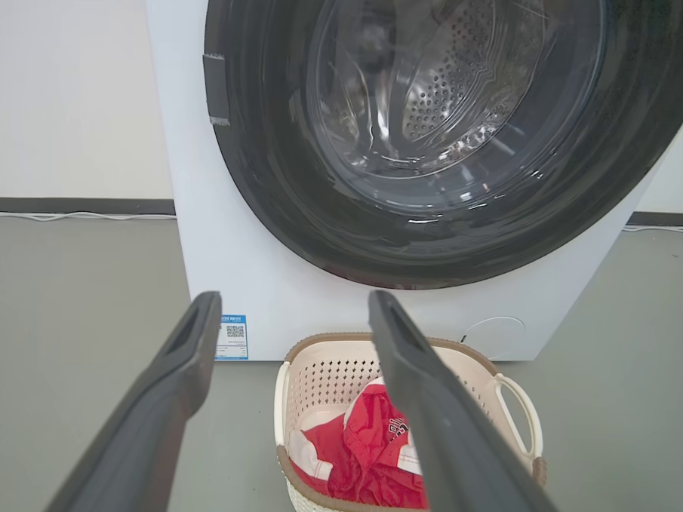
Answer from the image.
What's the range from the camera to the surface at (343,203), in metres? 0.433 metres
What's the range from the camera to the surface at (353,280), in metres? 0.485 metres
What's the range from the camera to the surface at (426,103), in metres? 0.432 metres
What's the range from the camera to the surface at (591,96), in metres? 0.390 metres
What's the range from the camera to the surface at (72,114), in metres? 0.786 metres
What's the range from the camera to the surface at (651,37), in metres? 0.348 metres
